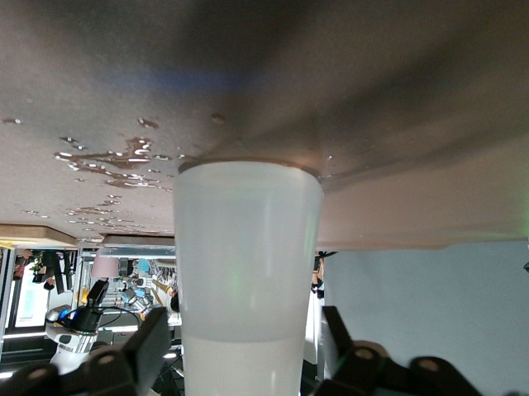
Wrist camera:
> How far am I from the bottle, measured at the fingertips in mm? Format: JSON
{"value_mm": 53}
